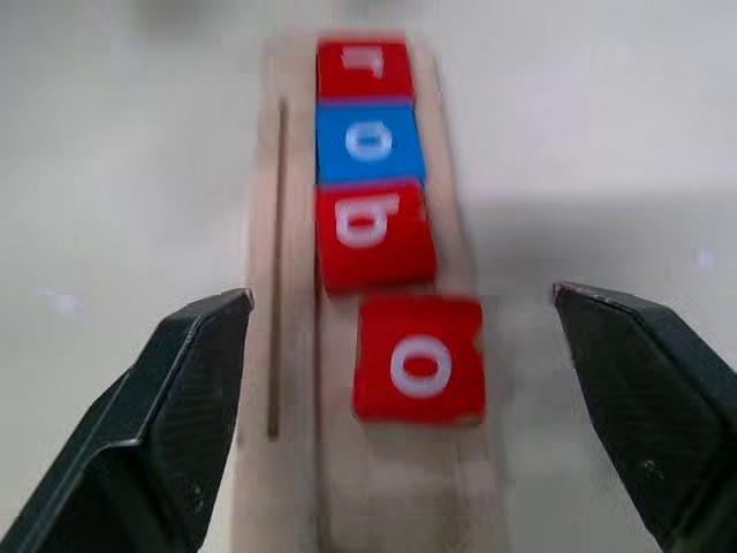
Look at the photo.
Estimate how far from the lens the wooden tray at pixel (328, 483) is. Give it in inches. ~4.0 in
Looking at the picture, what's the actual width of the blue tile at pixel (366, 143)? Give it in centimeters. ~3.1 cm
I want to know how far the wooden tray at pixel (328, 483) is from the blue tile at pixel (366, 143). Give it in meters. ~0.095 m
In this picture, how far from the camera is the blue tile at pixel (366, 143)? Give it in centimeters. ~13.8 cm
